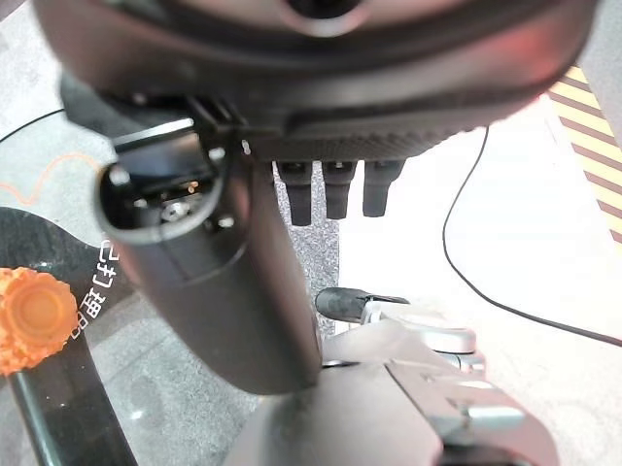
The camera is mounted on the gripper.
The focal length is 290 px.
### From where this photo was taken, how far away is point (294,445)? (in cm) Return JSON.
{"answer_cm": 8.4}

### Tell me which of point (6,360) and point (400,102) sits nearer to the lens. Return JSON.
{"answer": "point (400,102)"}

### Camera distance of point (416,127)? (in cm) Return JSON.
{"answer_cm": 5.1}

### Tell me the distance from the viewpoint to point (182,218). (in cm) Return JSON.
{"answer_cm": 4.8}

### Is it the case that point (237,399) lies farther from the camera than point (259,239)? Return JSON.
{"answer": true}

